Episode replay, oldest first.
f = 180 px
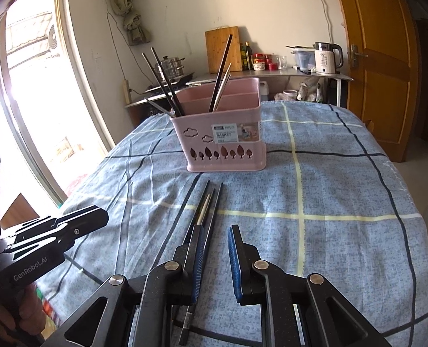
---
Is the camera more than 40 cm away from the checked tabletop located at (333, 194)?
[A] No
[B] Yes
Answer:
A
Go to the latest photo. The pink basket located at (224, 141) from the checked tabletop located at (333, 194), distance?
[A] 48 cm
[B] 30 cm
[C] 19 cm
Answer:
C
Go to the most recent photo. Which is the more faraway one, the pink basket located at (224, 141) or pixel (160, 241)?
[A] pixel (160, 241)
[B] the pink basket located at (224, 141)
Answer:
B
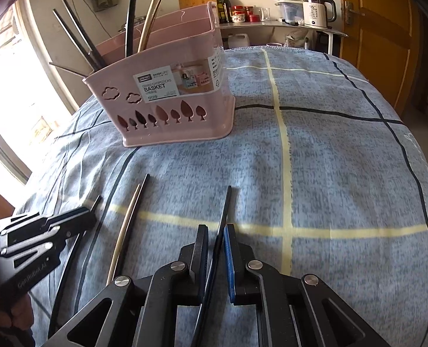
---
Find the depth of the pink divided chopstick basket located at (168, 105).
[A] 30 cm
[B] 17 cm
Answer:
B
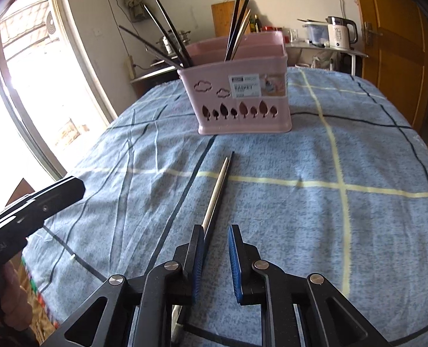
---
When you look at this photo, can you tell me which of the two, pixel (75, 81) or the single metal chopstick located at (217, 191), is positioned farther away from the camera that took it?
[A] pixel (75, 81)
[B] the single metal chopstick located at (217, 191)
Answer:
A
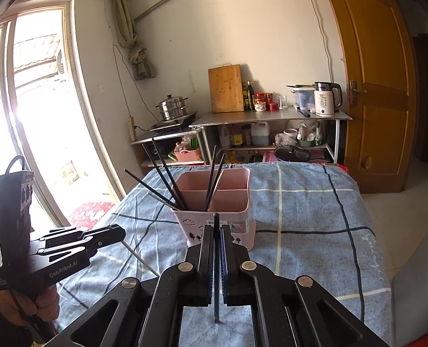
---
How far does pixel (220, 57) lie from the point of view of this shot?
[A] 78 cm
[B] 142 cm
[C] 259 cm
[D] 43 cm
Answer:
B
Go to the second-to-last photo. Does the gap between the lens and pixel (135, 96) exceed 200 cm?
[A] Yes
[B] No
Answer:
B
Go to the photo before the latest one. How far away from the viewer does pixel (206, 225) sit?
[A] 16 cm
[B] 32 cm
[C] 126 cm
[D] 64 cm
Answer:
A
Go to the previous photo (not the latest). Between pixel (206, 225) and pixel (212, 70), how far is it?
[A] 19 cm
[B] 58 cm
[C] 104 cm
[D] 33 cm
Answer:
A
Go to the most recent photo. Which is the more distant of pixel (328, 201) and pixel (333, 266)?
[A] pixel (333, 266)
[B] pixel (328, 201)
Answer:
B
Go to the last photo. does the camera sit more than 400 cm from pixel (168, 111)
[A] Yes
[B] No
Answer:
B
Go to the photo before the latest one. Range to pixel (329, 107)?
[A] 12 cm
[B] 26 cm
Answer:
B
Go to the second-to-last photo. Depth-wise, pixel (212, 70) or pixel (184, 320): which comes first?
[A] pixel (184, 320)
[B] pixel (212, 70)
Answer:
A
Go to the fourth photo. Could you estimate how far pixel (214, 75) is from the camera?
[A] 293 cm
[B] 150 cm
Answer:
B
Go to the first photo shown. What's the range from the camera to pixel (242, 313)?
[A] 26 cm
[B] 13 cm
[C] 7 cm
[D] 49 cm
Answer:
B
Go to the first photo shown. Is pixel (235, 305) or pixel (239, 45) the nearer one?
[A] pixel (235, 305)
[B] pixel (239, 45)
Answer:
A
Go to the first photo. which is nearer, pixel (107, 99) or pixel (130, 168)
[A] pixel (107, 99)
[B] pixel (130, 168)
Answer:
B
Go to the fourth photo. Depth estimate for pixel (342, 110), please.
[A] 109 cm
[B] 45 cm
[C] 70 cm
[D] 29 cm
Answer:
A
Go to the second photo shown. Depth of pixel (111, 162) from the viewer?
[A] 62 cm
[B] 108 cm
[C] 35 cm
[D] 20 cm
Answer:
D
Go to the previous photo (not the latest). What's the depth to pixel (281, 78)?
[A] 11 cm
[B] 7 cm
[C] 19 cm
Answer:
C
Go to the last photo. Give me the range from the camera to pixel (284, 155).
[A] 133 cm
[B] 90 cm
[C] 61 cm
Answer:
A
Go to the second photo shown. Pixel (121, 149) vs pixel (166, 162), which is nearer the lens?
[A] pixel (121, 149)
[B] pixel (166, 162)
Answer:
B
